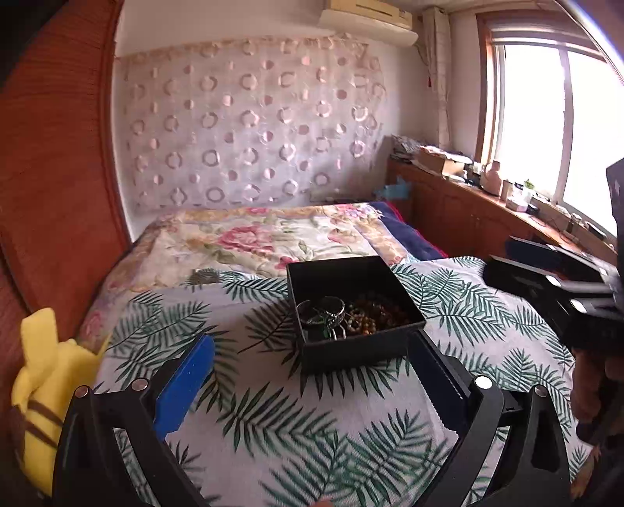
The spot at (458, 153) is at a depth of 162.4 centimetres.
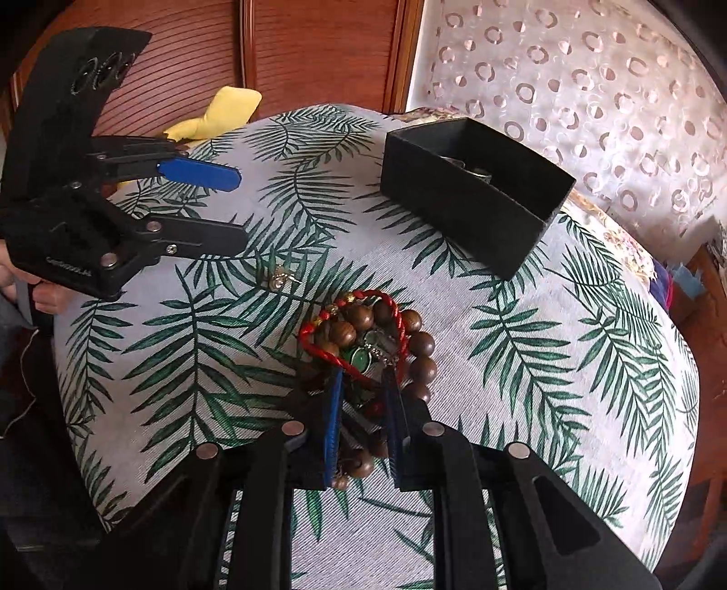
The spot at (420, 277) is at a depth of 17.3 centimetres.
